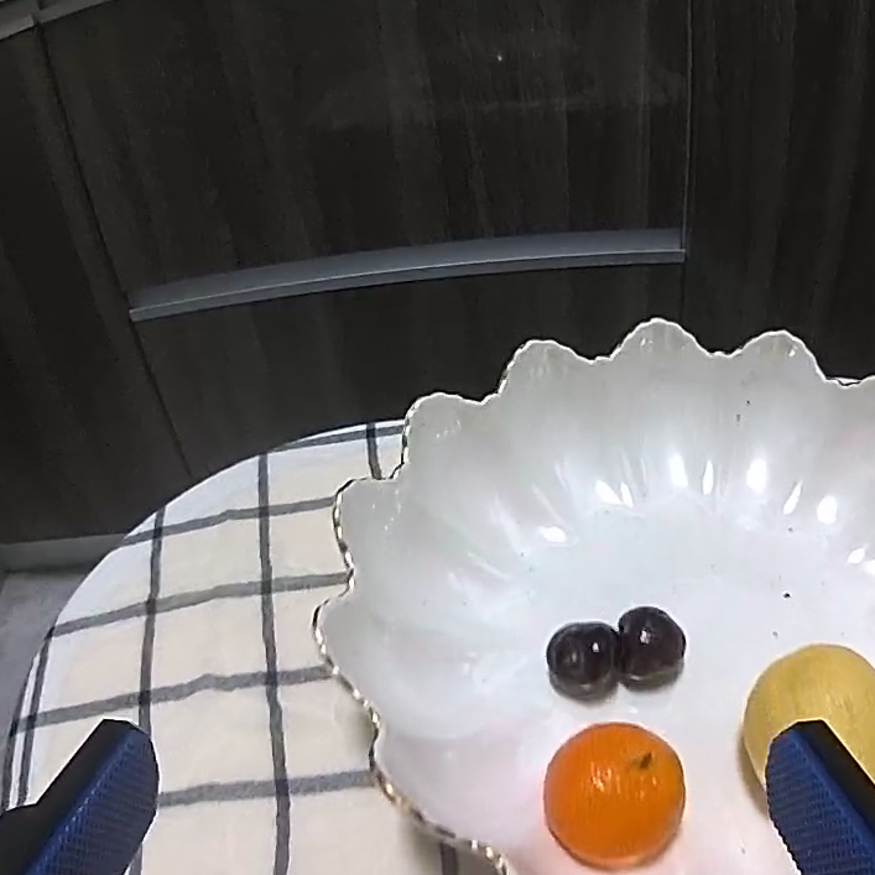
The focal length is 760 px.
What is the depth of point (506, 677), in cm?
30.1
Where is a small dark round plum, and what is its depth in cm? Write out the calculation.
Pixel: (652, 641)
Opposite edges: (651, 607), (651, 686)
Span in pixels = 686 - 607 = 79 px
Actual span ~ 3.1 cm
Distance = focal length * actual span / span in pixels = 760 * 3.1 / 79 = 29.8 cm
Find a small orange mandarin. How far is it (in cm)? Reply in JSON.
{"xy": [610, 781], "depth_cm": 22.3}
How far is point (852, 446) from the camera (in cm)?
32.6
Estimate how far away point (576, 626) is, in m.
0.288
